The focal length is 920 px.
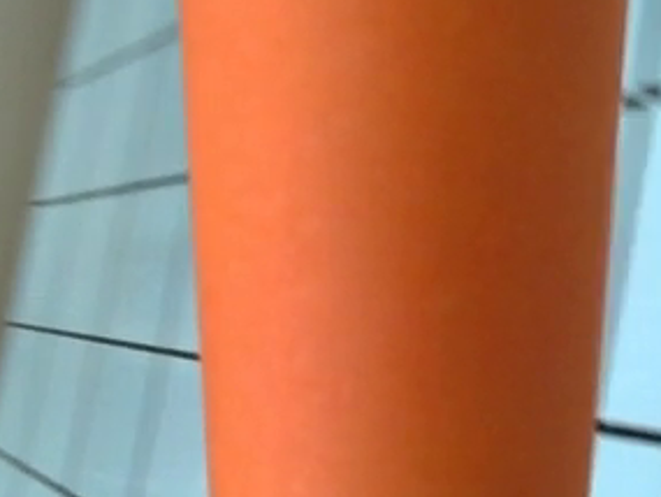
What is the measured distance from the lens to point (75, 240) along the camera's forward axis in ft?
2.217

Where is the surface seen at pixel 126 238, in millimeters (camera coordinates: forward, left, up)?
(595, 130, 6)

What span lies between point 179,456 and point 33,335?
0.290 meters

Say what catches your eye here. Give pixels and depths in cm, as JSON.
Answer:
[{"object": "paper", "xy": [404, 242], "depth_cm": 3.6}]

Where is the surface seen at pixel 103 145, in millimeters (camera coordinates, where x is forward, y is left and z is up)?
(674, 162, 73)

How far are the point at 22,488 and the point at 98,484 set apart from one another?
14.3cm

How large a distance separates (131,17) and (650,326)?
0.522 meters

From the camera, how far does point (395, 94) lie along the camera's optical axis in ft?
0.116

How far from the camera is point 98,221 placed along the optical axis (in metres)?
0.643

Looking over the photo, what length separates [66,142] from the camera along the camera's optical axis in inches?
29.55

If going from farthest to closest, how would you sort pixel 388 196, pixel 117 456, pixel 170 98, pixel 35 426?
1. pixel 35 426
2. pixel 170 98
3. pixel 117 456
4. pixel 388 196

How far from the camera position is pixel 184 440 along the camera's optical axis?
46.6 cm

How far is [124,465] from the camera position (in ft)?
1.705

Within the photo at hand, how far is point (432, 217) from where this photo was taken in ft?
0.118

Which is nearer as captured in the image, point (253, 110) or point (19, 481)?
point (253, 110)

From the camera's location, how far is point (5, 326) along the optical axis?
779mm

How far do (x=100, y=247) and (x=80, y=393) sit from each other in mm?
100

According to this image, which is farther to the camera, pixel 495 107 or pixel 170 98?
pixel 170 98
